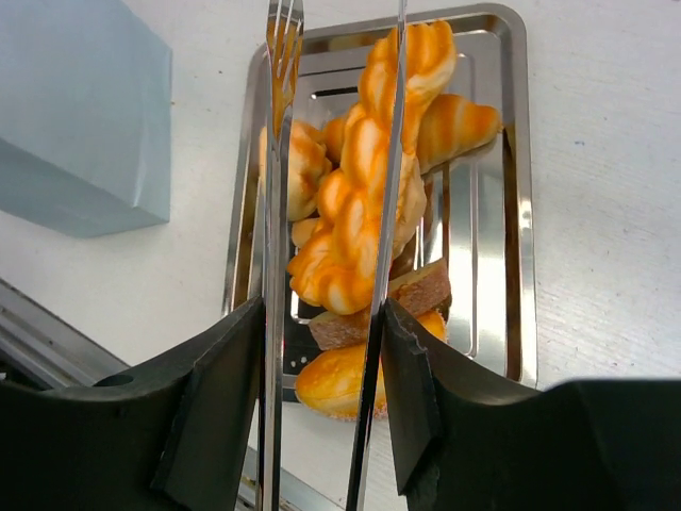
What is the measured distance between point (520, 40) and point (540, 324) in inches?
9.37

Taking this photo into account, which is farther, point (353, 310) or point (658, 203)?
point (658, 203)

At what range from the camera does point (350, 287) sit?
261mm

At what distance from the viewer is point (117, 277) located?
1.404 feet

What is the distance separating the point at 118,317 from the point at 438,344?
0.406 meters

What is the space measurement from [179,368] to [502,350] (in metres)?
0.282

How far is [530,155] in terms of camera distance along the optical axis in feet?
1.086

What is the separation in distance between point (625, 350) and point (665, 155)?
150mm

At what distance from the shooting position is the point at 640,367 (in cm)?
28.9

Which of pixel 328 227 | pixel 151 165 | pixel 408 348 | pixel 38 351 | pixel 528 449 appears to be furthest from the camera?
pixel 38 351

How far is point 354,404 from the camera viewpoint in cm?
27.8

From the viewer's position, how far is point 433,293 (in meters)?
0.282

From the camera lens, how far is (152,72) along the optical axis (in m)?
0.426

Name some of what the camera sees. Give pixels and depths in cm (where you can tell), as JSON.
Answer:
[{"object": "brown slice", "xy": [410, 303]}, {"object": "tray", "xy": [516, 213], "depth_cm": 32.6}, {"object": "twisted pastry", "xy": [368, 181], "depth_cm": 27.6}, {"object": "golden bun", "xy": [341, 378], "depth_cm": 28.4}, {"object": "croissant", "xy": [458, 122], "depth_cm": 32.3}]

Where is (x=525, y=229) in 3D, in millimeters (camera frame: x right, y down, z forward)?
(143, -25, 322)

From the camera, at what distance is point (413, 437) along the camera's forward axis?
0.277 ft

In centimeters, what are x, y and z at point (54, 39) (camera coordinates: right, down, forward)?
(-21.7, -16.8, 31.3)

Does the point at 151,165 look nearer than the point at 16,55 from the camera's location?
No
